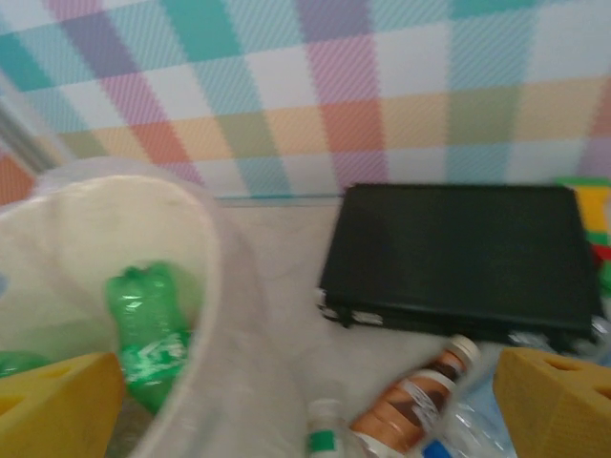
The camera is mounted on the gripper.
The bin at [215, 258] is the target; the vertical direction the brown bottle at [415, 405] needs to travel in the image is up.
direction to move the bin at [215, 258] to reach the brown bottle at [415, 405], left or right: right
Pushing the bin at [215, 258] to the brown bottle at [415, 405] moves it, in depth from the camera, farther
